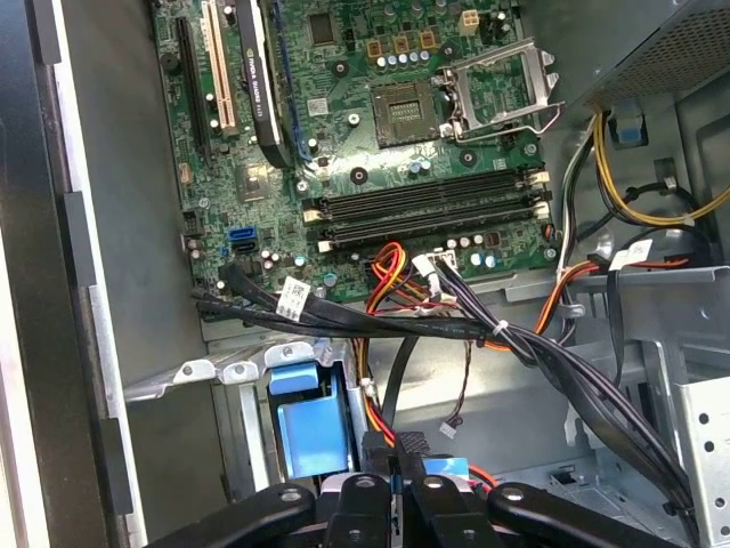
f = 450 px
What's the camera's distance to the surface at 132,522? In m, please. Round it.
0.15 m
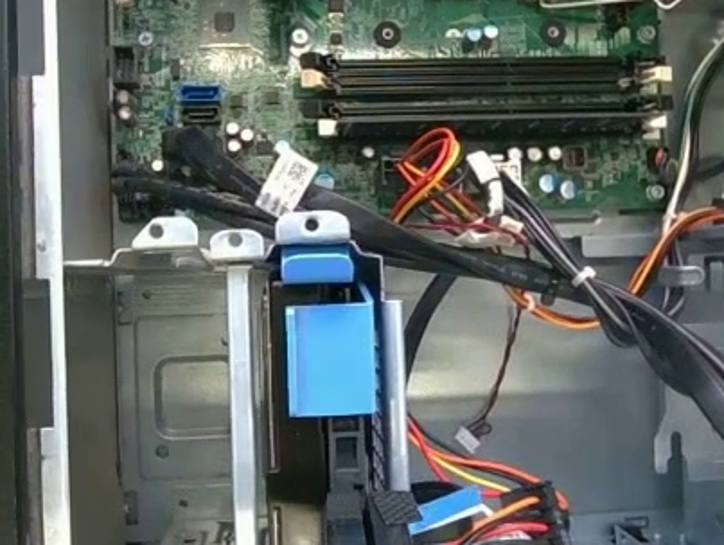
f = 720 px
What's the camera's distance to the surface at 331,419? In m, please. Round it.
0.17 m
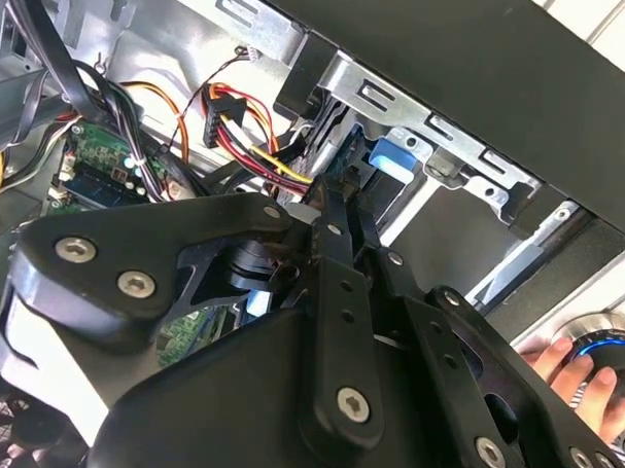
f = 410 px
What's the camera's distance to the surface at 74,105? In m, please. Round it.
0.18 m
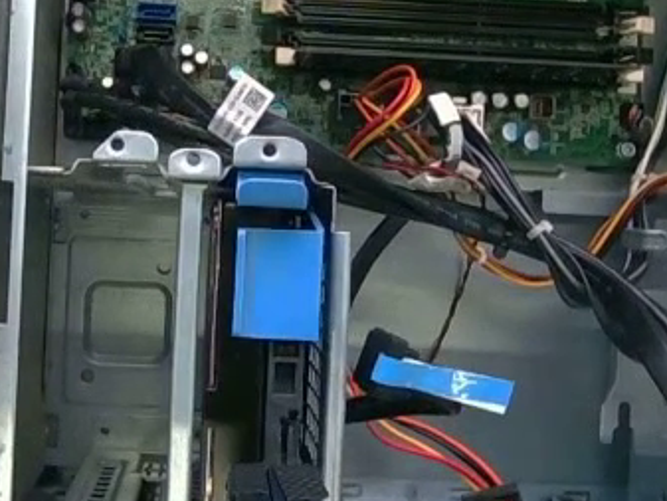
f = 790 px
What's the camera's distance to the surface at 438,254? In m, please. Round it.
0.36 m
